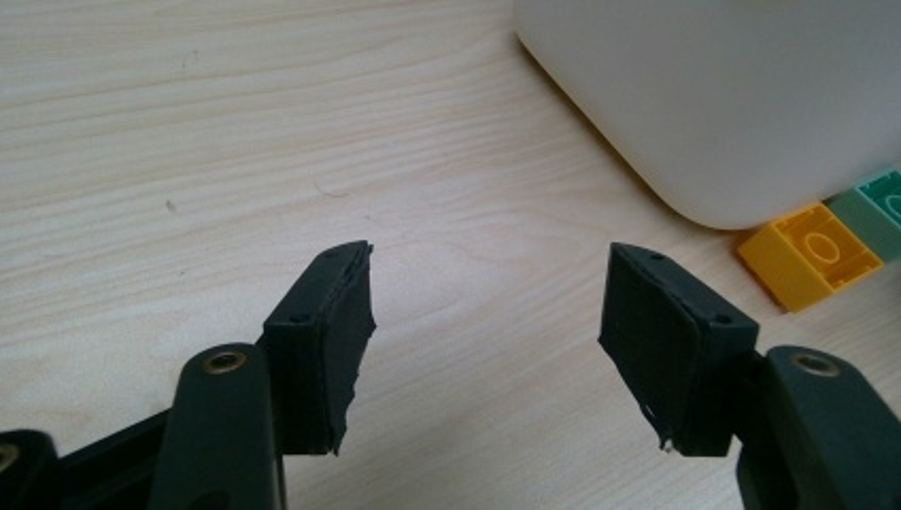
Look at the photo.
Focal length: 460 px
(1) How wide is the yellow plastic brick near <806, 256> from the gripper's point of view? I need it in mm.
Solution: about 37 millimeters
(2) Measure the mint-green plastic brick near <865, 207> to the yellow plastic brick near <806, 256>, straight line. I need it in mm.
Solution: about 47 millimeters
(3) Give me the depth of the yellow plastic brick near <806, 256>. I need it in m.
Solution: about 0.169 meters
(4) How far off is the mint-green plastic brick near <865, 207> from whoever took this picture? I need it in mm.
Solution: about 187 millimeters
